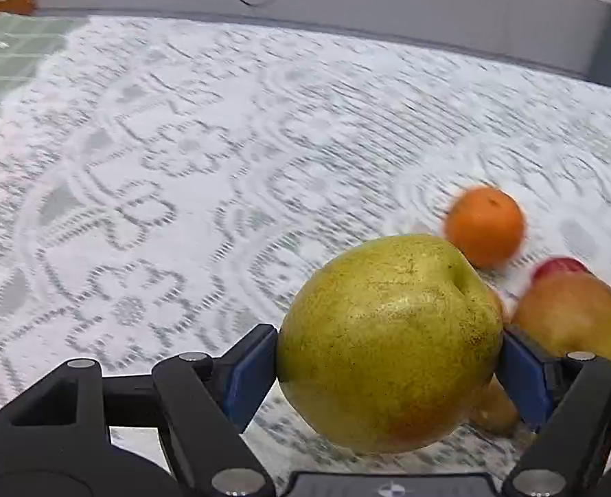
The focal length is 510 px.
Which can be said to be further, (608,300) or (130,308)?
(130,308)

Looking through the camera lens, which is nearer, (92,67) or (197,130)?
(197,130)

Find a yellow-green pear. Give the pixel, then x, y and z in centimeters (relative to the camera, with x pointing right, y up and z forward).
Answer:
[388,344], at (2.0, -2.3, 12.3)

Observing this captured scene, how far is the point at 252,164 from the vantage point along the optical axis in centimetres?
34.0

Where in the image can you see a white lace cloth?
(148, 199)

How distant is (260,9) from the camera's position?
62.43 inches

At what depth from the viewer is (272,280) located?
0.269 metres

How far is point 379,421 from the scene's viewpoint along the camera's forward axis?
127 mm

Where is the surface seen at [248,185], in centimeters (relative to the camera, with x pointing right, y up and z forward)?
(-3.7, 3.9, 32.3)

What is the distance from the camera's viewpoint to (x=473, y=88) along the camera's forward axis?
18.14 inches

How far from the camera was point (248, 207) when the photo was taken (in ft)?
1.006

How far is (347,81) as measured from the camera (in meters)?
0.441

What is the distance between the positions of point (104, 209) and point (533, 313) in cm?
24.3

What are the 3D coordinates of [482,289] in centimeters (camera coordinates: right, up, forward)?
(4.9, -1.2, 13.7)

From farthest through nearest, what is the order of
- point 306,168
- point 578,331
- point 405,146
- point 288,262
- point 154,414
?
1. point 405,146
2. point 306,168
3. point 288,262
4. point 578,331
5. point 154,414

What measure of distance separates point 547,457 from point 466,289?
72 millimetres

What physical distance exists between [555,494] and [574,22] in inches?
73.62

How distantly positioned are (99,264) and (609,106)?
1.707ft

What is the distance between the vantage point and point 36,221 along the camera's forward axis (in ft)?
0.928
